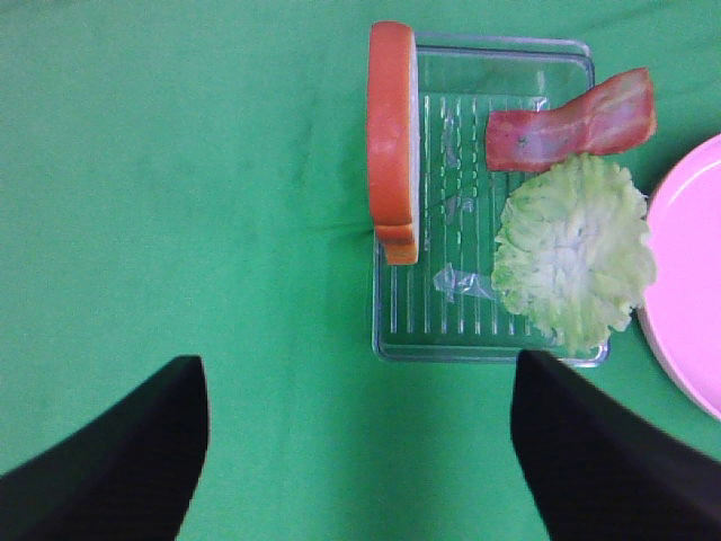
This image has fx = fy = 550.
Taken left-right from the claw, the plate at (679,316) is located 0.210 metres right.
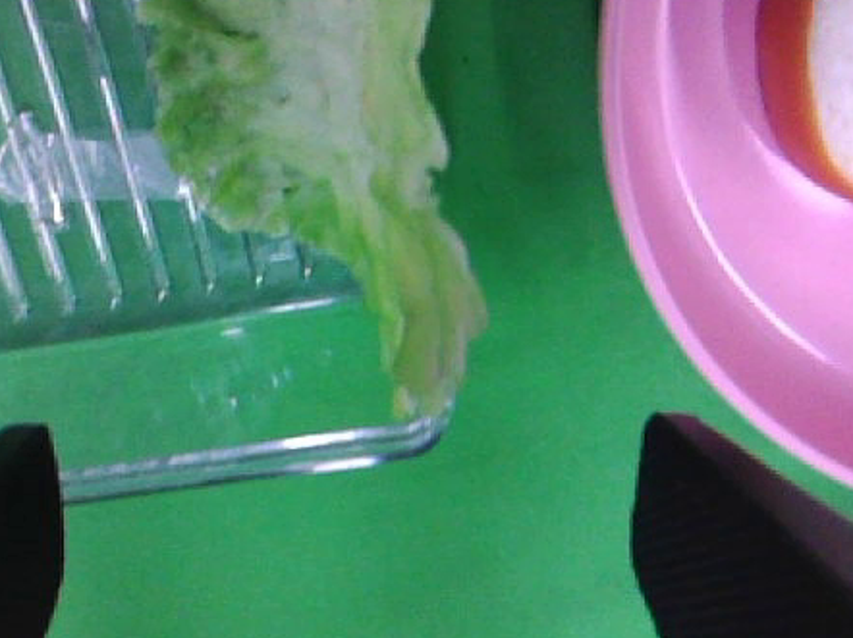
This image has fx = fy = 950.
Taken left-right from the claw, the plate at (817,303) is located 0.098 metres right.
